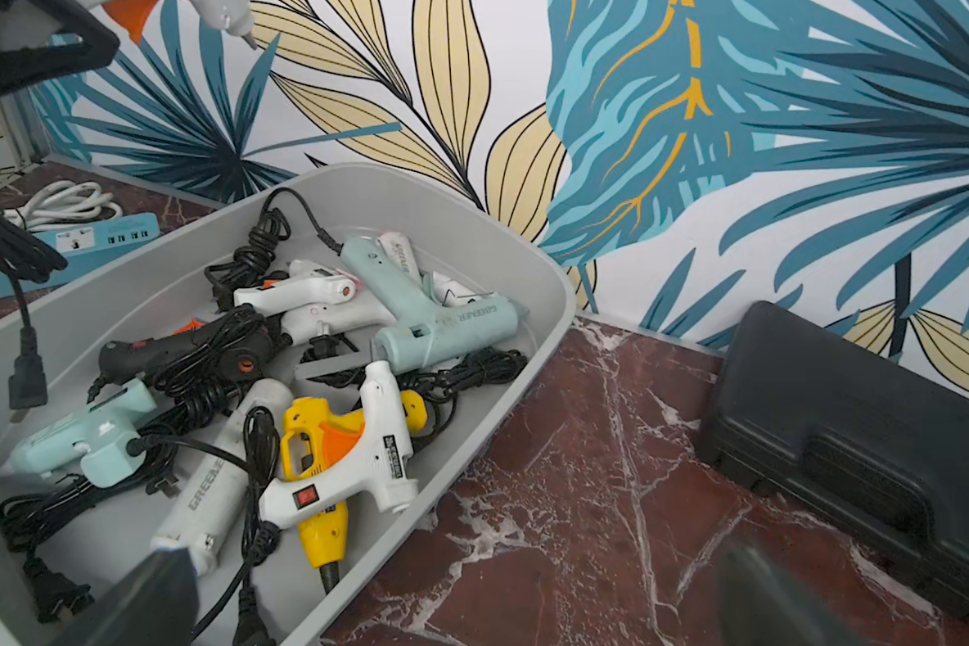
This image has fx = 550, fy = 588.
How far apart sideways are the gripper tips and the white glue gun at <370, 469>, and in what direction?
Roughly 6.0 centimetres to the left for the white glue gun at <370, 469>.
Approach-axis distance from fingertips to the white glue gun at <370, 469>, please.
22.2 centimetres in the pointing direction.
